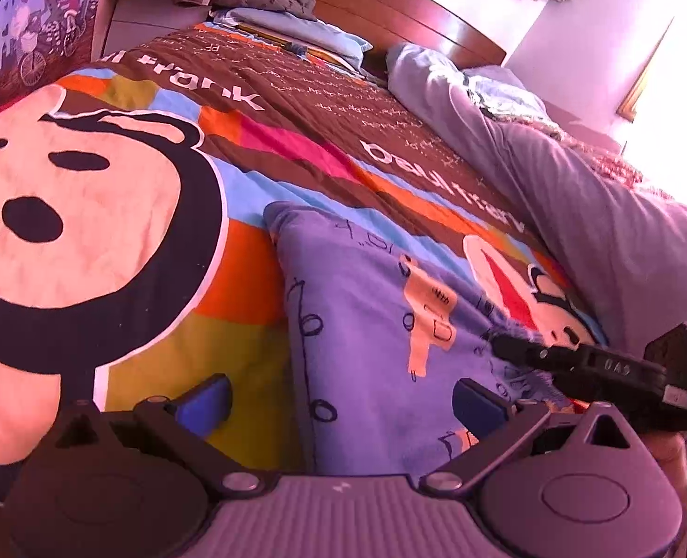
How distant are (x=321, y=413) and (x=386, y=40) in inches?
72.55

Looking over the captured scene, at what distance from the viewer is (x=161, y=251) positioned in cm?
17.2

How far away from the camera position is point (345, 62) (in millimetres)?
1200

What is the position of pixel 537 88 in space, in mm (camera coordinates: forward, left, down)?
(1444, -1032, -1040)

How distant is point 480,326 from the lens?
212 mm

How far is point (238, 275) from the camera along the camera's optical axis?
0.194 m

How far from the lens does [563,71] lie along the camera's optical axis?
127.4cm

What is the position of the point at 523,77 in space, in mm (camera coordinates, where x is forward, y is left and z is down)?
(1537, -1017, -1159)

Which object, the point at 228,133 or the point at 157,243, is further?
the point at 228,133

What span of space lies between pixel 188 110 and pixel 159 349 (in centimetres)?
31.2

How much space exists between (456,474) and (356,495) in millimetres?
21

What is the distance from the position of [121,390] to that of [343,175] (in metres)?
0.334

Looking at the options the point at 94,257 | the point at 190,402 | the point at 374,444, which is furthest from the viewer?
the point at 94,257

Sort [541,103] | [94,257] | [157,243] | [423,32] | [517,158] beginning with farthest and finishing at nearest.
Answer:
[423,32] > [541,103] > [517,158] > [157,243] > [94,257]

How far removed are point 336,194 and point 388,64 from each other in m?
1.282

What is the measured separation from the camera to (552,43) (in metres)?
1.333

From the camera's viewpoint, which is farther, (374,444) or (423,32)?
(423,32)

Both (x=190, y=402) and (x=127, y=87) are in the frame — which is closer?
(x=190, y=402)

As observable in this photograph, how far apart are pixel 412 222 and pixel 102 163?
0.310 meters

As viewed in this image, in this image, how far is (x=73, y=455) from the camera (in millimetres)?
52

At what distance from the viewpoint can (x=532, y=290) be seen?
438mm

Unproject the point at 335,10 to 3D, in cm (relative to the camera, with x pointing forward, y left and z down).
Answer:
(131.2, 3.7, -130.2)

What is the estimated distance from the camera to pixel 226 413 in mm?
122
